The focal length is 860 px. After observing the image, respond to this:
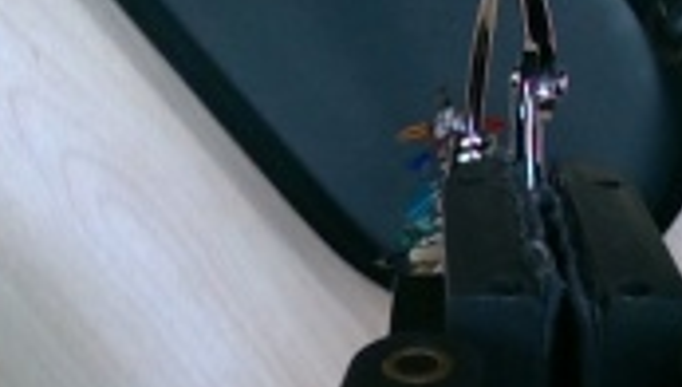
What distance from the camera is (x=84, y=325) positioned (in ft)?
1.11

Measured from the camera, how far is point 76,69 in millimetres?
336

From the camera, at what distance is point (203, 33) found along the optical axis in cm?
33.0

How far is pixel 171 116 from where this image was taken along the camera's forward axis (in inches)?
13.12

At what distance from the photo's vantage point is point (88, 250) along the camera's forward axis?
13.26 inches

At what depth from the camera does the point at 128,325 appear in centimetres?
33.6

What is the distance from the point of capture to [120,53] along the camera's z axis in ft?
1.10

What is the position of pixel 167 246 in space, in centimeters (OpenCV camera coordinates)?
(-6.3, 2.0, 33.4)

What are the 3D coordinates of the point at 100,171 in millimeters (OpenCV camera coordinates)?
(-88, -8, 336)

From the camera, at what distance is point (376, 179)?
326mm

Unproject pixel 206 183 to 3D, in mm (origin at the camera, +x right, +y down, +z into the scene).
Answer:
(-49, -4, 332)

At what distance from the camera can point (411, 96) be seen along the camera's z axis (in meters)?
0.33

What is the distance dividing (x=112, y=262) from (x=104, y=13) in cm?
9.3
